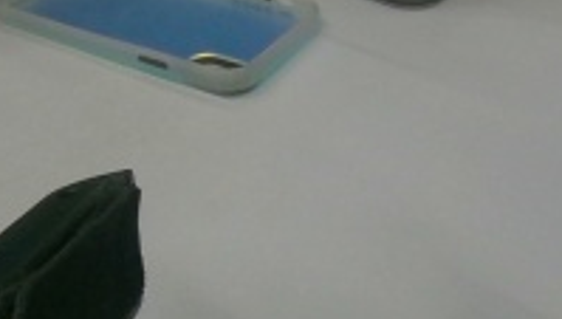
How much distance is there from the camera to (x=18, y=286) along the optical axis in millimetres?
65

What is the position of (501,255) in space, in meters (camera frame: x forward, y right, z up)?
(0.185, 0.068, -0.030)

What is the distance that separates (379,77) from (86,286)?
0.199 meters

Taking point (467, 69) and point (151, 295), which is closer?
point (151, 295)

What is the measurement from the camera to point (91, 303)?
0.077 meters

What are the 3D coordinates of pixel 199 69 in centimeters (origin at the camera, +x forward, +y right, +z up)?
(26.0, -3.3, 3.7)

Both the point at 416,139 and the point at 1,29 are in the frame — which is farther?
the point at 1,29

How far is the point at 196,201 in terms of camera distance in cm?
21.0

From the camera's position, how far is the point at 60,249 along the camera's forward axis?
7.3 cm

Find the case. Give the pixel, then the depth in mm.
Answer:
[159,15], 303 mm

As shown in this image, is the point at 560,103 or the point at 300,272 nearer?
the point at 300,272

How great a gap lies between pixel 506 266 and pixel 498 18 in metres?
0.151

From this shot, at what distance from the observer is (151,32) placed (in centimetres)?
29.1

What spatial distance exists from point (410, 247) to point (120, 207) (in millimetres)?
124

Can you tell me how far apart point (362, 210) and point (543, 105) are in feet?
0.307

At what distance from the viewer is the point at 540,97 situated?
242mm

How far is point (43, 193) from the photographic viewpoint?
8.51 inches

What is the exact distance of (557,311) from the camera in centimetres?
16.9
